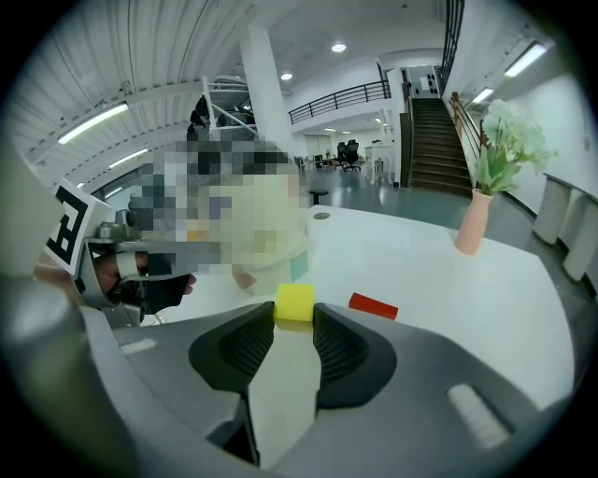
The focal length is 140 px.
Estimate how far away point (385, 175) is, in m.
2.72
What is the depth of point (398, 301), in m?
0.17
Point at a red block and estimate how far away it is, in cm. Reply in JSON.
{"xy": [374, 305], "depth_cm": 14.7}
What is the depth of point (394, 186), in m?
2.15
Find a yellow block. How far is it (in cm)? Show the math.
Pixel: (295, 302)
Edges: (292, 329), (295, 283)
Size in the image = √((295 − 292)² + (329 − 283)²) = 46 px
True size ≈ 3.4 cm
Distance = focal length × true size ÷ size in the image = 140 × 3.4 ÷ 46 = 10.3 cm
